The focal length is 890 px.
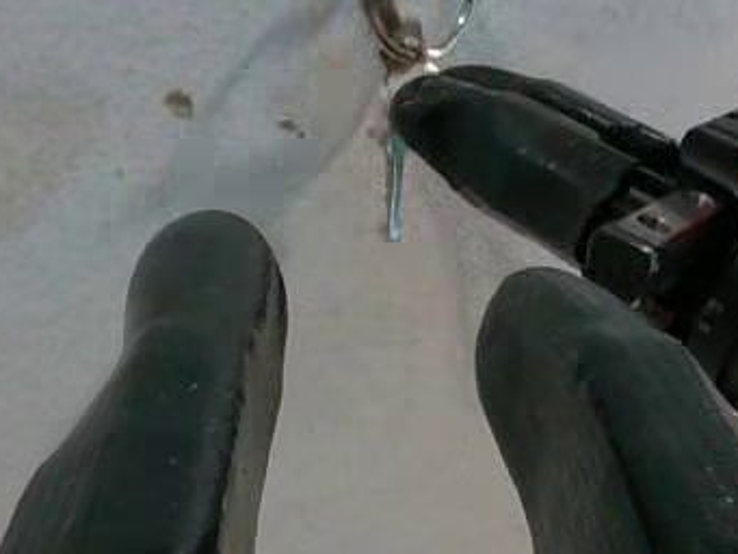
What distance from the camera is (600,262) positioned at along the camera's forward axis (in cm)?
16.7

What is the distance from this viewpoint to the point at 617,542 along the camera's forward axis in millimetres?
67

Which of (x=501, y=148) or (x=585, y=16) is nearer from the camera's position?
(x=501, y=148)

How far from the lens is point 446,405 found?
0.326 meters

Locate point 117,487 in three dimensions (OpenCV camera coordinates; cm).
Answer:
(-1.7, 1.4, 6.0)

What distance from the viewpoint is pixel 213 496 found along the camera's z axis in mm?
61

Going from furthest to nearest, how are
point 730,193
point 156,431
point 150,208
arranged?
point 150,208, point 730,193, point 156,431

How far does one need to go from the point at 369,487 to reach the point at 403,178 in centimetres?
11.9

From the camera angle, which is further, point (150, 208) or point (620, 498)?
point (150, 208)

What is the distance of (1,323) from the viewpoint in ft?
0.777

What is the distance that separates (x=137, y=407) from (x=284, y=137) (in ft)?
0.639

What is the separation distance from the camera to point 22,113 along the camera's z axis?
21.7cm

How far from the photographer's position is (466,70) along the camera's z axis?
9.53 inches

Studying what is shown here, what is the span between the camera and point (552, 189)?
0.194 m

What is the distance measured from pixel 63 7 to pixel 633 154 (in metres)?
0.140

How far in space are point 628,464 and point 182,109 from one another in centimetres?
19.3

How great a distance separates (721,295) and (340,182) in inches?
5.01

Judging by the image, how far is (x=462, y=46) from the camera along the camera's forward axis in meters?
0.268

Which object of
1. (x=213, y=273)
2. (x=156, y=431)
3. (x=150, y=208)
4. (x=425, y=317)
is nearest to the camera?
(x=156, y=431)

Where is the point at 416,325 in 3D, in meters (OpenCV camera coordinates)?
(0.016, 0.017, 0.305)

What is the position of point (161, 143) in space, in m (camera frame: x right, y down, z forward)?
(-0.057, -0.036, 0.237)

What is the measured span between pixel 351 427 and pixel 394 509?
47 millimetres

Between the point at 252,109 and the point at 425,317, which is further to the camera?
the point at 425,317
